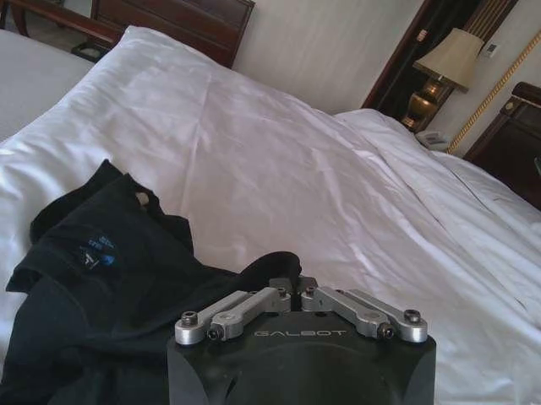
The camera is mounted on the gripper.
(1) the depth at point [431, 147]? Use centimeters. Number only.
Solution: 223.6
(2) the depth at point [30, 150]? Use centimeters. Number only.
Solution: 52.6
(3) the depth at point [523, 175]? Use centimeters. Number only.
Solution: 184.5
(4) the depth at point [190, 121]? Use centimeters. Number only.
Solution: 85.6
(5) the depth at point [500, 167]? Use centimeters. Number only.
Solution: 198.5
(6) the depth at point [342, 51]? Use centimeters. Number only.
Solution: 342.2
